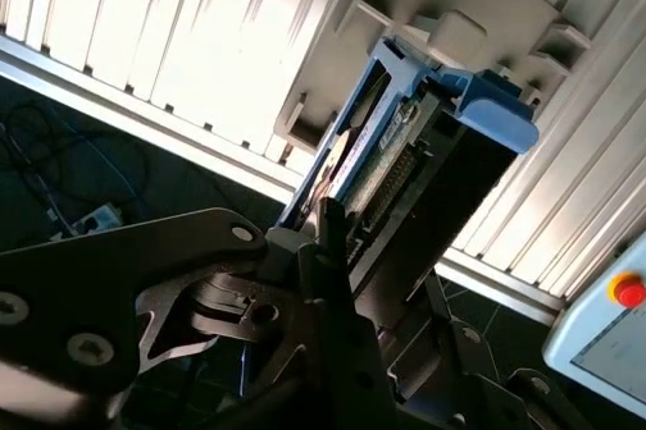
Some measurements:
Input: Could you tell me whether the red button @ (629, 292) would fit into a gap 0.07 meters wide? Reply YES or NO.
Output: YES
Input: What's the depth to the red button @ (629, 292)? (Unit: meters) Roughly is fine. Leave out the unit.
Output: 0.52
